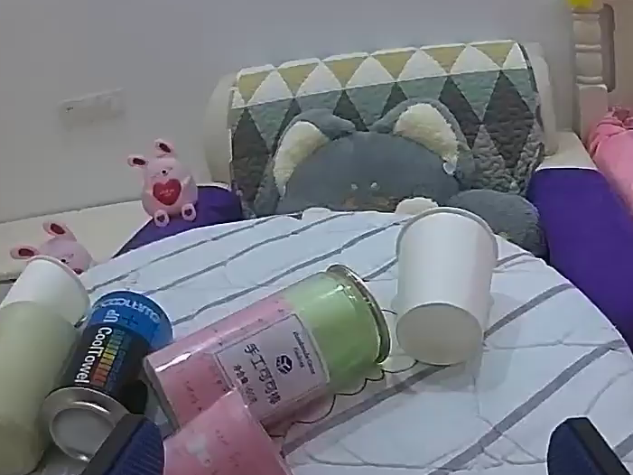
1. To reach the pink-green canister at 309,340 starting at the white paper cup at 444,246, which would be the wrong way to move in the image, left or right?
A: left
B: right
B
2. If the items were listed from top to bottom as they appear in the image, would the white paper cup at 444,246 come before the pink-green canister at 309,340?
A: yes
B: no
A
3. Looking at the front of a transparency of this image, is the pink-green canister at 309,340 on the left or right of the white paper cup at 444,246?
A: left
B: right
A
